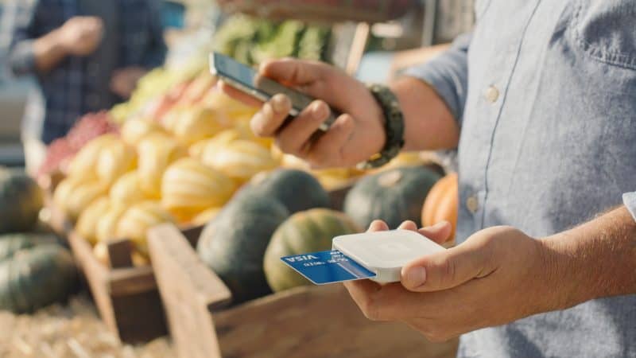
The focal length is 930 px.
Input: Now find how far the credit card at pixel <327, 267> is from the yellow squash at pixel <241, 160>. Use cm.
Output: about 74.6 centimeters
Input: What's the camera's distance to the credit card? Use cm.
Output: about 71.9 centimeters
Input: From the camera, how far is the black smartphone at pixel <261, 86>? Use cm.
Output: about 95.7 centimeters
